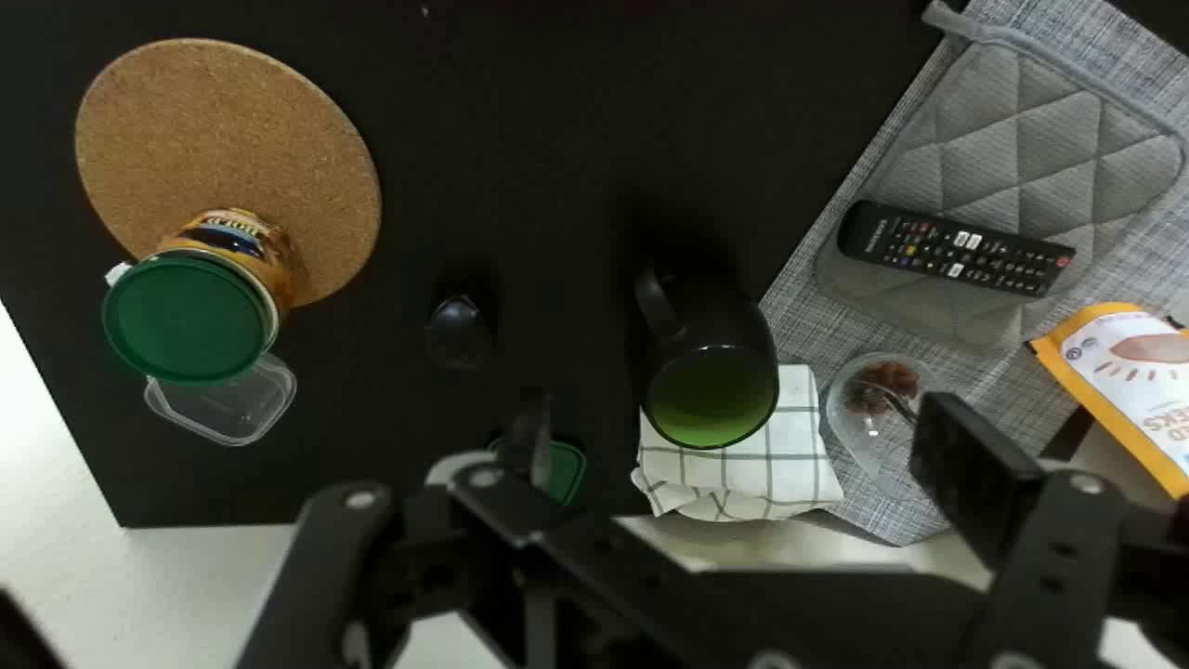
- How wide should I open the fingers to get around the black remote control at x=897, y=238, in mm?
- It measures about 40 millimetres.
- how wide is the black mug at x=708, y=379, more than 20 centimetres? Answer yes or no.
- No
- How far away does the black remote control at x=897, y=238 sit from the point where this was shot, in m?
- About 0.470 metres from the camera.
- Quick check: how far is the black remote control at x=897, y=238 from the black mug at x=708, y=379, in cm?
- 17.2 centimetres or so.
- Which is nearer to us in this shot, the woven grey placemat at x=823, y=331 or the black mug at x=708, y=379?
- Looks like the black mug.
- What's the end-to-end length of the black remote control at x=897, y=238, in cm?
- Looks like 16.6 centimetres.
